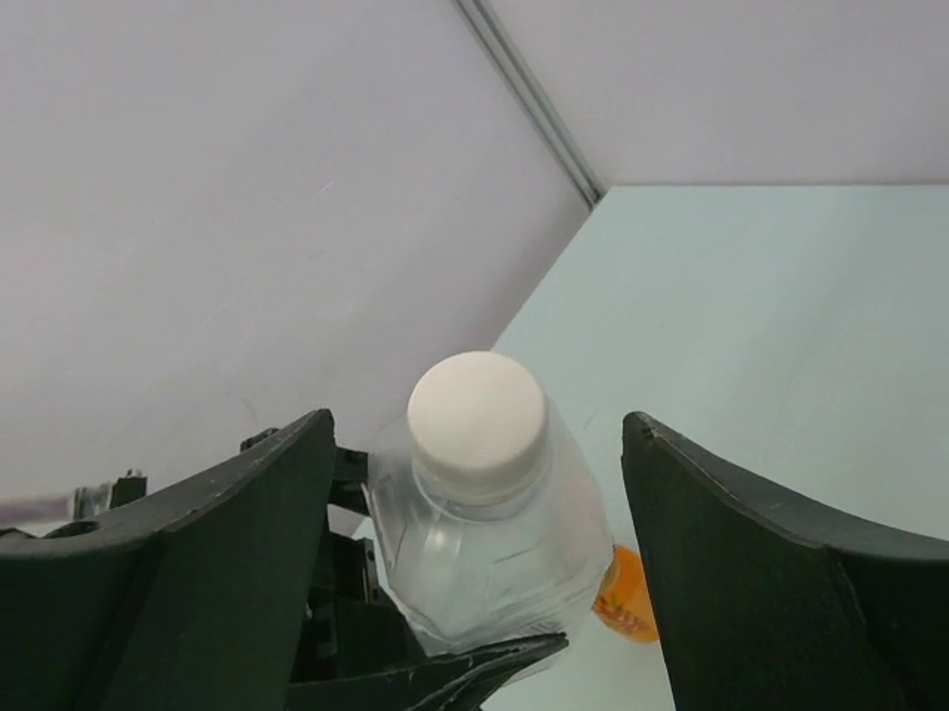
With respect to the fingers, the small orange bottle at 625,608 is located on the right.
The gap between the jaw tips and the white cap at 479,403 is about 16 millimeters.
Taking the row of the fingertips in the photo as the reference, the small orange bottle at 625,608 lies below it.
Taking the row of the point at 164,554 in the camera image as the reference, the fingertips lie above it.
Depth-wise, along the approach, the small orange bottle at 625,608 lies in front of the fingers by 55 millimeters.
